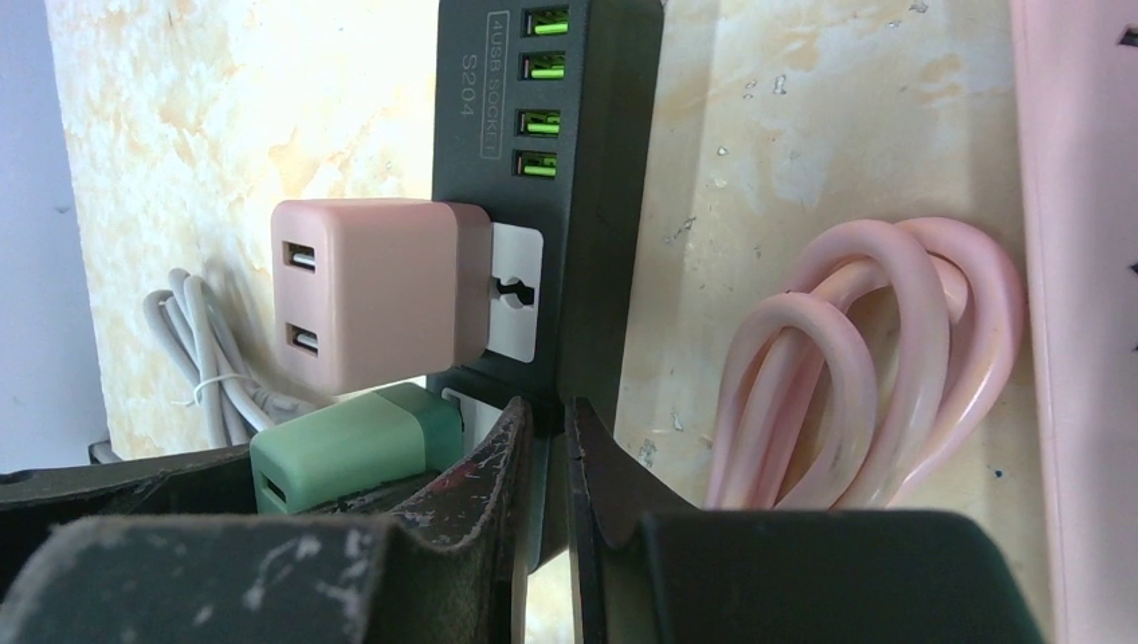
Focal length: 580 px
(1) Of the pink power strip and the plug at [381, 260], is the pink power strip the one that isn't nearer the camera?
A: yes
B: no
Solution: B
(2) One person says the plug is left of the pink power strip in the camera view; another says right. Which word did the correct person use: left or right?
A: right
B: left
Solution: B
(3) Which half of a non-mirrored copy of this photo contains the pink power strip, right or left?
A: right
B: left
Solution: A
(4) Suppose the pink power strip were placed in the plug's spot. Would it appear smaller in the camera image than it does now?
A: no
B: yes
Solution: B
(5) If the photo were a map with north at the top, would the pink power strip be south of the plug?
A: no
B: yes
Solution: A
